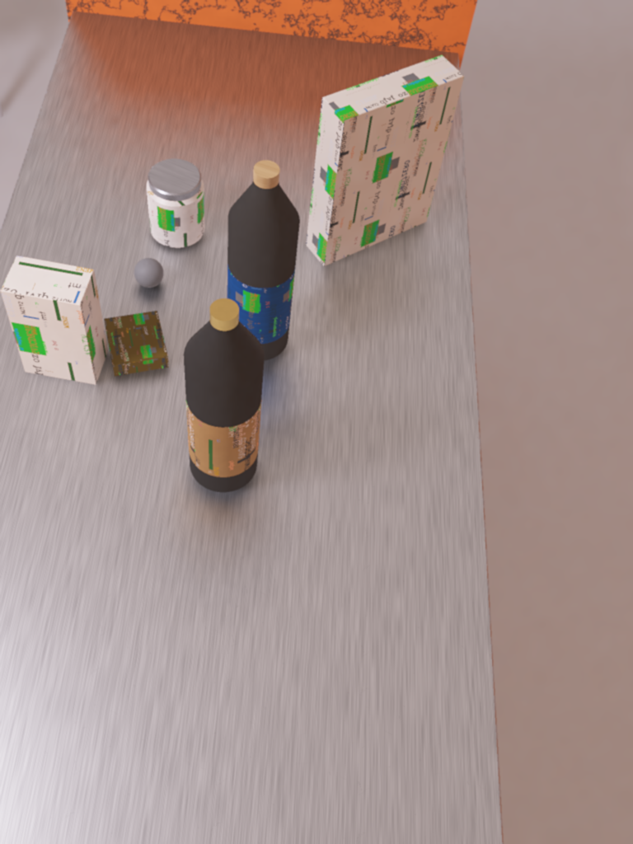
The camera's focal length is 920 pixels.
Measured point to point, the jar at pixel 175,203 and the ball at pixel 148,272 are 0.11 m apart.
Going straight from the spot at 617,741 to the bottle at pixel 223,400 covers 1.21 m.
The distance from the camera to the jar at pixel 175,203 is 1.31 m.
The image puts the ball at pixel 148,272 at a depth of 1.31 m.
